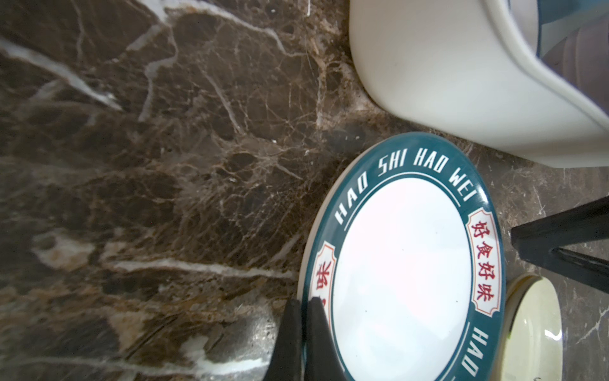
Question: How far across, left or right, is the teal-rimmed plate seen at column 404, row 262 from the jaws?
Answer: Approximately 0.069 meters to the right.

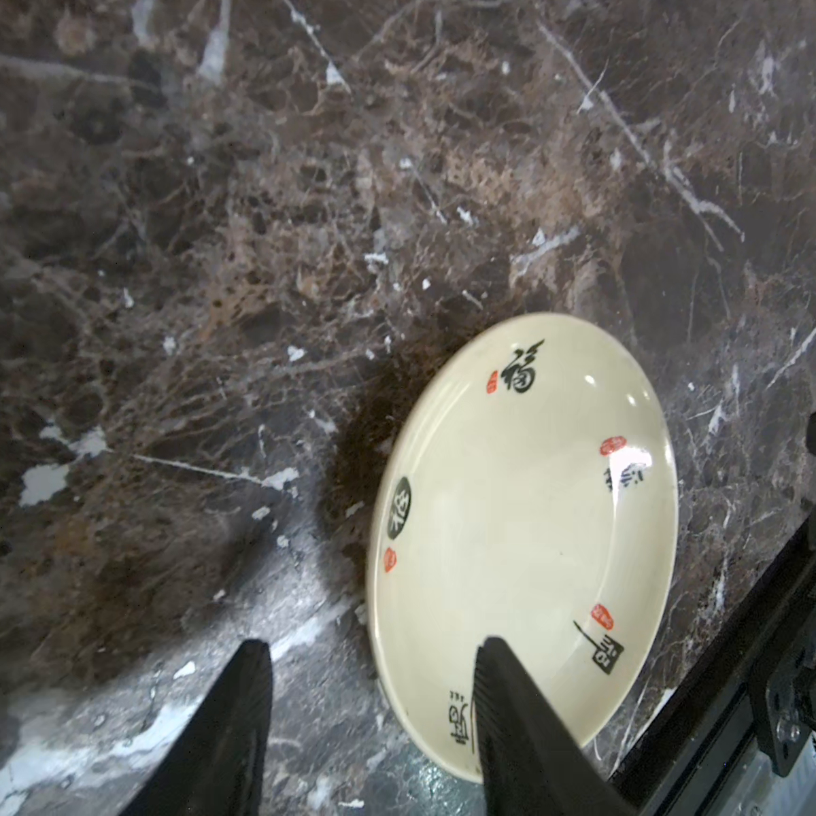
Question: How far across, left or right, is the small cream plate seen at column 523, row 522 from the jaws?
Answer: Approximately 0.059 meters to the right.

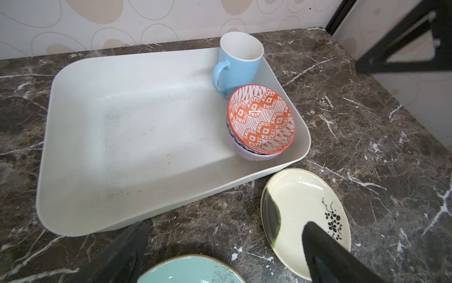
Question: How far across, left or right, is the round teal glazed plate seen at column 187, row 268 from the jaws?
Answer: Approximately 0.047 meters to the left.

